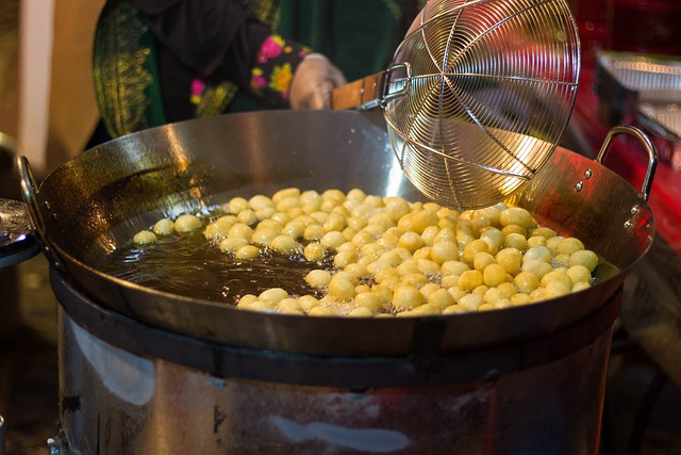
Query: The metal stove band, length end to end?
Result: It's about 46.6 centimetres long.
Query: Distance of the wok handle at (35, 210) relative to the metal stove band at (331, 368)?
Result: Looks like 34.1 centimetres.
